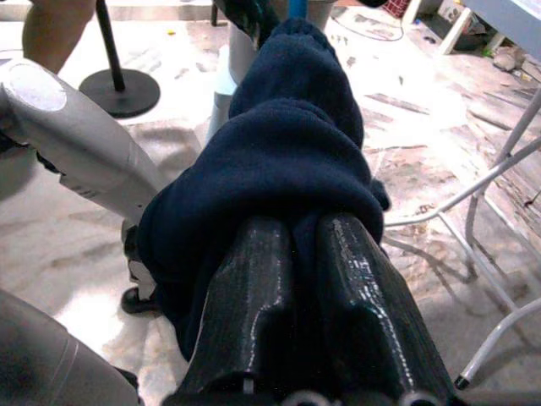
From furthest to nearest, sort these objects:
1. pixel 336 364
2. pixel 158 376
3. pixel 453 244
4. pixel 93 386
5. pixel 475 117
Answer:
pixel 475 117, pixel 453 244, pixel 158 376, pixel 93 386, pixel 336 364

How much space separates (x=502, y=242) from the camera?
1.200m

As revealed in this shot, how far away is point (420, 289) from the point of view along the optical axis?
102.4 centimetres

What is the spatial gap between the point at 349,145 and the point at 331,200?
19 mm

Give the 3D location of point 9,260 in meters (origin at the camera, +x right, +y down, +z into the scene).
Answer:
(-0.684, 0.156, 0.891)

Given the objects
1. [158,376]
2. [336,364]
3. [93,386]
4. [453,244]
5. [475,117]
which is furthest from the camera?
[475,117]

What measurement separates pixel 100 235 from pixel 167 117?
1.837 feet

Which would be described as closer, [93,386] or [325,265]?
[325,265]

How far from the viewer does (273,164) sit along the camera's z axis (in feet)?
0.272

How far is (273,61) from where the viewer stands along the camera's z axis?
0.113 m

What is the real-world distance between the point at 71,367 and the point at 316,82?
1.079 feet

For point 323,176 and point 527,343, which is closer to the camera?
point 323,176

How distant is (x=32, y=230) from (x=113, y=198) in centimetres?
73.0

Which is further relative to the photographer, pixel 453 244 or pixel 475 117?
pixel 475 117

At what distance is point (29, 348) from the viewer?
10.51 inches

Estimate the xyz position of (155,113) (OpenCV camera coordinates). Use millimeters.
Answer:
(-448, -337, 1329)

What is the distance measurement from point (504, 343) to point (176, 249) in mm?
1172

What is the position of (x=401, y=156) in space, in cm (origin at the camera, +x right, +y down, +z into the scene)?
(53.0, -17.9, 138.5)

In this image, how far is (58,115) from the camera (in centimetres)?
31.4

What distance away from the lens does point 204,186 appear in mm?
83

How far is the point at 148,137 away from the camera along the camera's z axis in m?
1.245

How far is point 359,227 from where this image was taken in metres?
0.076

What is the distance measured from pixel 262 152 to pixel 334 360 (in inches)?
1.91
